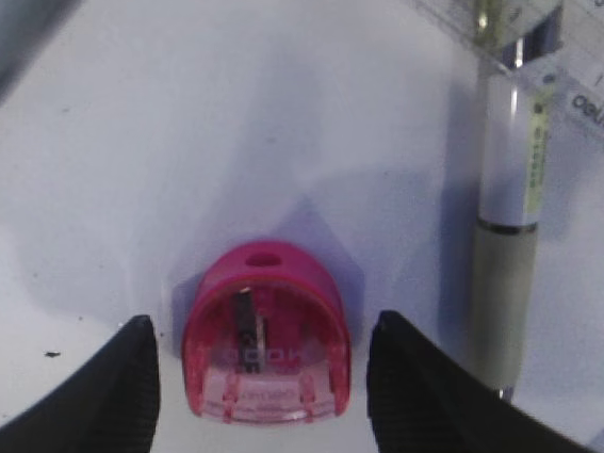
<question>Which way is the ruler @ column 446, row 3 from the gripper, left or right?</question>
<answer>Right.</answer>
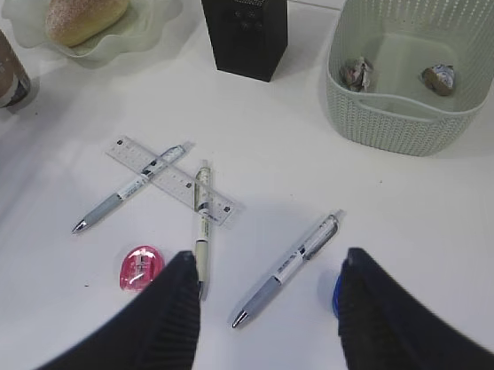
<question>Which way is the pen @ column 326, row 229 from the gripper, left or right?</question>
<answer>Right.</answer>
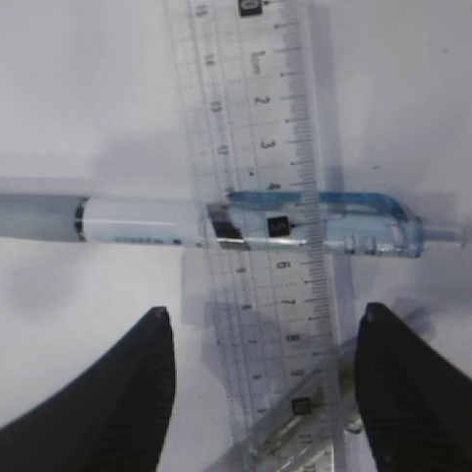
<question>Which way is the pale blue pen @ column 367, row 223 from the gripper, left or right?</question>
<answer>Right.</answer>
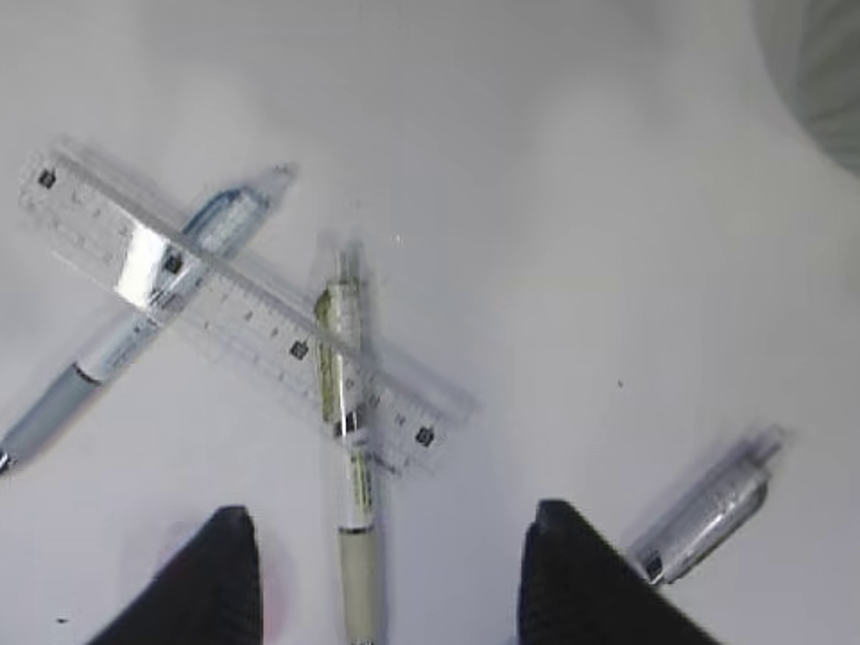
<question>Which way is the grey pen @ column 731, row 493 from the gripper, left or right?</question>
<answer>Right.</answer>
